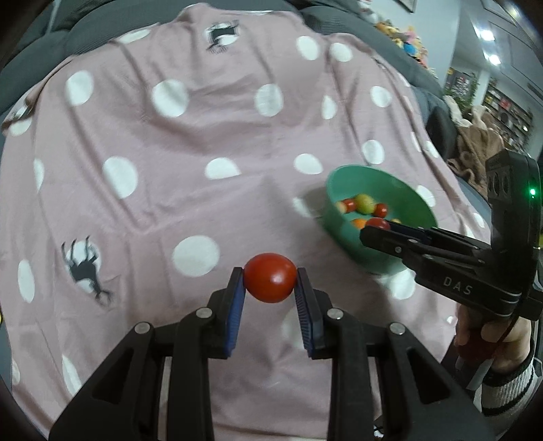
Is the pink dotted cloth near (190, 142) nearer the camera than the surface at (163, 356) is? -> no
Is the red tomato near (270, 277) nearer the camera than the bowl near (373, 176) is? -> yes
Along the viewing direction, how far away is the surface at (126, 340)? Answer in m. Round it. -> about 0.05 m
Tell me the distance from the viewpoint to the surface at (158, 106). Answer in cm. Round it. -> about 28 cm
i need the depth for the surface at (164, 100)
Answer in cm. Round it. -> about 28 cm
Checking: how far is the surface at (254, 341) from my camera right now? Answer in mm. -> about 196 mm
